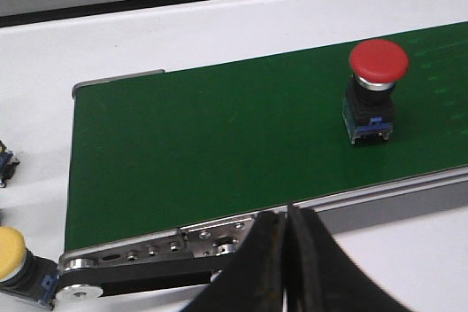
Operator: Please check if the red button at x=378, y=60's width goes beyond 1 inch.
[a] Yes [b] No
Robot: a
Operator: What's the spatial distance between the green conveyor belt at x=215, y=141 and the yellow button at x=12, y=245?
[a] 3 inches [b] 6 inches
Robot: b
